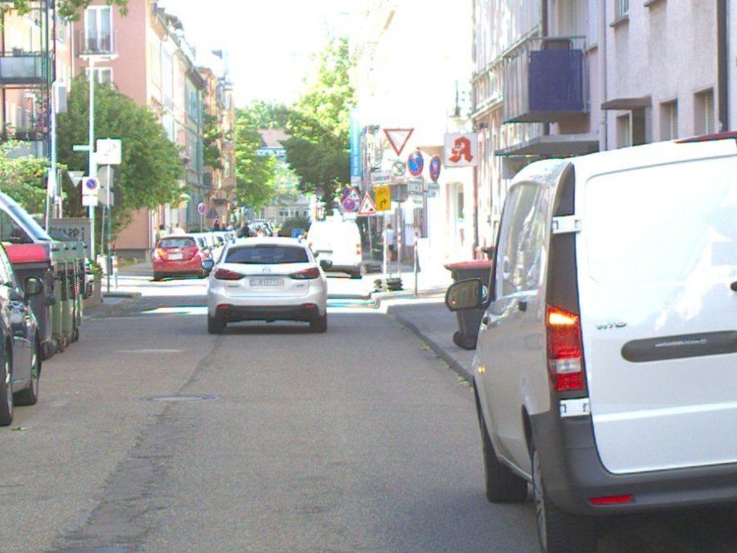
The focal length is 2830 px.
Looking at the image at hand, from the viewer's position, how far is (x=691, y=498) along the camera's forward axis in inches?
469

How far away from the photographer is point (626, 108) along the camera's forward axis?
41739 mm

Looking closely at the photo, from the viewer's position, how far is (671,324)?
12.0 m

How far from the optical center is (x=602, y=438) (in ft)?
39.0

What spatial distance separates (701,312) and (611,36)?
33.5 meters

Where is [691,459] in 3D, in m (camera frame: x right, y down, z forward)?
(1.36, 0.76, 11.97)

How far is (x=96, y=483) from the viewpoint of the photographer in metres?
17.3

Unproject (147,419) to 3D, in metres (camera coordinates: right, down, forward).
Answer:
(-1.78, 1.14, 22.78)

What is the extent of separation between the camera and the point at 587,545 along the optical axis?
1262cm

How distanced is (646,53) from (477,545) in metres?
26.6

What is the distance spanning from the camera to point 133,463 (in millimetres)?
18616

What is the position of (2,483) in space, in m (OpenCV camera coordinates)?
(-2.25, 1.26, 17.36)

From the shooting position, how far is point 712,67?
33431mm

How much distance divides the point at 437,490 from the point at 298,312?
25.3 m

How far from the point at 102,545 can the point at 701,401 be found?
334cm

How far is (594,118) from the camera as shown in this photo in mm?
47620
